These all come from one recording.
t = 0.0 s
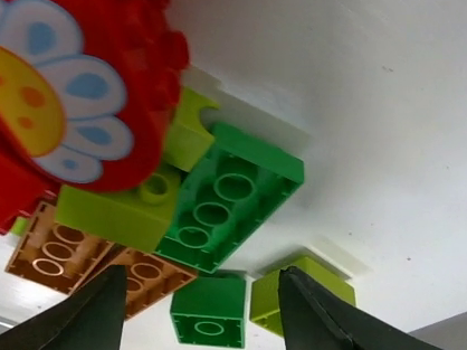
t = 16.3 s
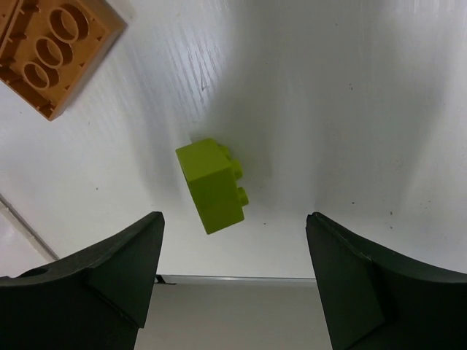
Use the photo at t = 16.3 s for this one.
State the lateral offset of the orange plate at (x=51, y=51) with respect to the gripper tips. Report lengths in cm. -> 7.9 cm left.
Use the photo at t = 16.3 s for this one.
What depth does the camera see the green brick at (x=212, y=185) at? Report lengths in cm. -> 12.4 cm.
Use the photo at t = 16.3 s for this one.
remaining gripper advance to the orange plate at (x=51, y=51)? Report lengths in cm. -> 4.3 cm.
